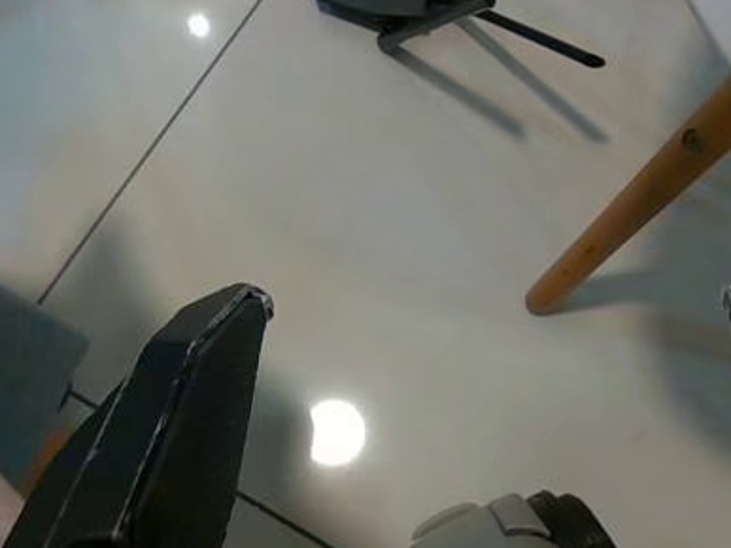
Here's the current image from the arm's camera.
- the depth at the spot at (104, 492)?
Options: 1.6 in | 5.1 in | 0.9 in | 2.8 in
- 2.8 in
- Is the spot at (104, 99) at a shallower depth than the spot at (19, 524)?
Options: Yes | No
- No
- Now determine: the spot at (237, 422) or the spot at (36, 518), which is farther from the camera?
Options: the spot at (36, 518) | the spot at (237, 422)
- the spot at (237, 422)
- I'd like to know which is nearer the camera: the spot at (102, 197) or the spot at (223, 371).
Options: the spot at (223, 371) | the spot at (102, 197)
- the spot at (223, 371)
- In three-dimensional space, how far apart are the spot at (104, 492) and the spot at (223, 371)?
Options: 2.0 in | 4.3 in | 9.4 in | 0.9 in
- 0.9 in
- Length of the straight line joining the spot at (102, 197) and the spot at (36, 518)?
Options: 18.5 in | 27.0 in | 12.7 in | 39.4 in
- 27.0 in
